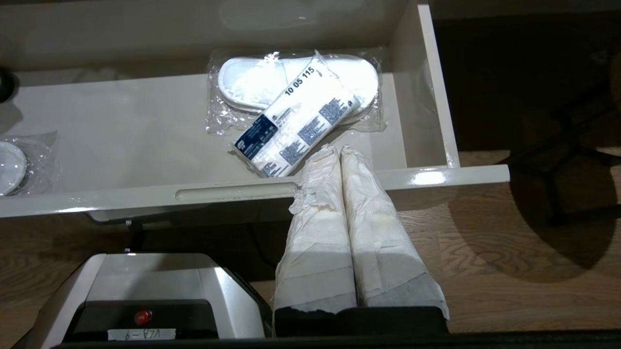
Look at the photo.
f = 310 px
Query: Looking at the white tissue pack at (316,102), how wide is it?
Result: 9.4 centimetres
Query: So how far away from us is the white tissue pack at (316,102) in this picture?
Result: 48.4 centimetres
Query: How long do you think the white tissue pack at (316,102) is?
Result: 19.3 centimetres
